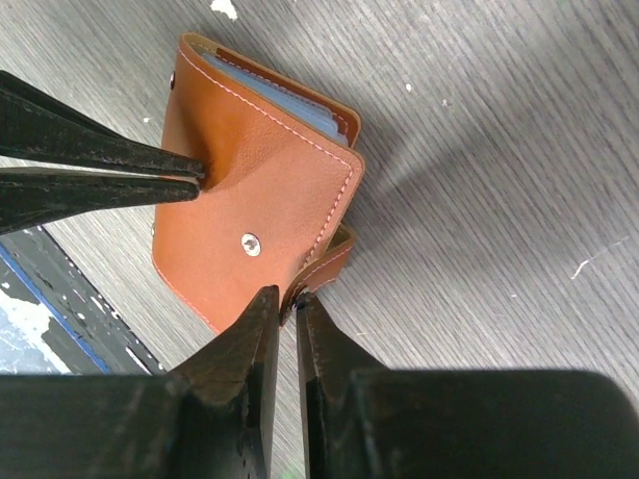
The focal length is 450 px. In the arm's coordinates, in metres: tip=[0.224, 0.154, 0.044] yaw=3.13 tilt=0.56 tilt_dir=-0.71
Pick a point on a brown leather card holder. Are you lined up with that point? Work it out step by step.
Brown leather card holder: at (259, 234)
Going straight down, the gripper lands at: (329, 247)
Offset right in the picture ≈ -0.016 m
Offset up in the picture ≈ 0.015 m
Picture right, in the arm's axes = (cos(yaw), sin(yaw)) = (cos(3.13), sin(3.13)) = (-1.000, 0.012)
Picture up, in the arm's axes = (-sin(yaw), cos(yaw)) = (-0.012, -1.000)
Move = offset right × picture right + offset up × picture up = -0.016 × (-1.000, 0.012) + 0.015 × (-0.012, -1.000) = (0.016, -0.015) m
Goal = tip + move = (0.224, 0.154) + (0.016, -0.015) = (0.240, 0.139) m
Length of the move = √(0.016² + (-0.015)²) = 0.022 m
Lined up (within 0.02 m)? 0.022 ≥ 0.02, so no
